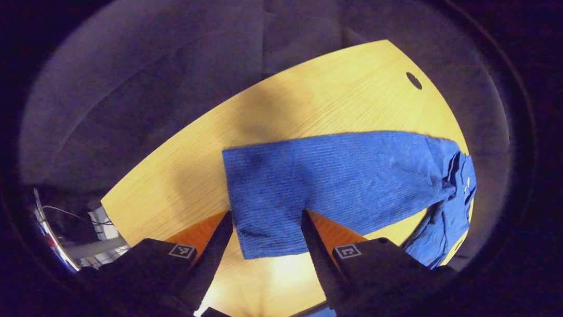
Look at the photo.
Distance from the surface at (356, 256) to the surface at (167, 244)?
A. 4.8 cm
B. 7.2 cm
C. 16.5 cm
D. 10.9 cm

D.

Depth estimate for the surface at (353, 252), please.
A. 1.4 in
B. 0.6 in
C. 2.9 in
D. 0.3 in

C.

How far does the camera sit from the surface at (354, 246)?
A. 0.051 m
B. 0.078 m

B.

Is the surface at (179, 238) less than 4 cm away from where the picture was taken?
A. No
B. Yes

A.

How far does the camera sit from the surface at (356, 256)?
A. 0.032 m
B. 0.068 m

B.

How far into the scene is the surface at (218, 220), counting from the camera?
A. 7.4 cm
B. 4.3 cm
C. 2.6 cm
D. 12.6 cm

D.

